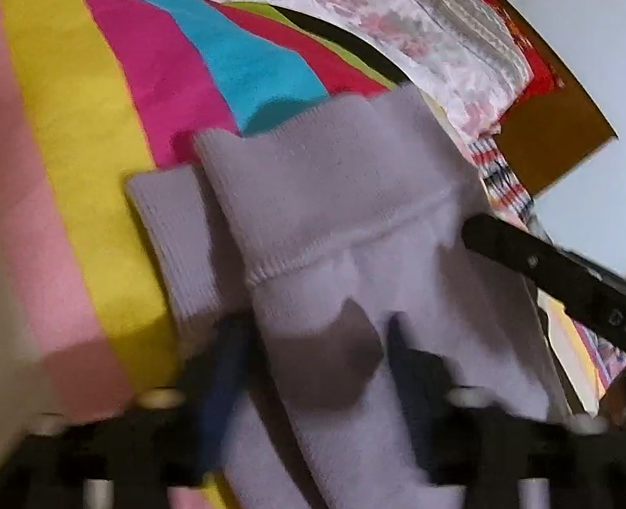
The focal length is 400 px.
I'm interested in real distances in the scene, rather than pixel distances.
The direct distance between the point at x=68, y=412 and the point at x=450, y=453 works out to 9.9 cm.
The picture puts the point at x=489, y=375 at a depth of 16.0 cm.
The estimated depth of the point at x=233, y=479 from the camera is 10.5 cm.
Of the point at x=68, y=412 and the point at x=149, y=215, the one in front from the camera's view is the point at x=68, y=412.
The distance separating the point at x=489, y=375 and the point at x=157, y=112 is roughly 18.1 cm.
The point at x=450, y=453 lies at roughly 7.4 cm from the camera.
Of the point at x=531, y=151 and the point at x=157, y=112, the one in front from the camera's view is the point at x=157, y=112.
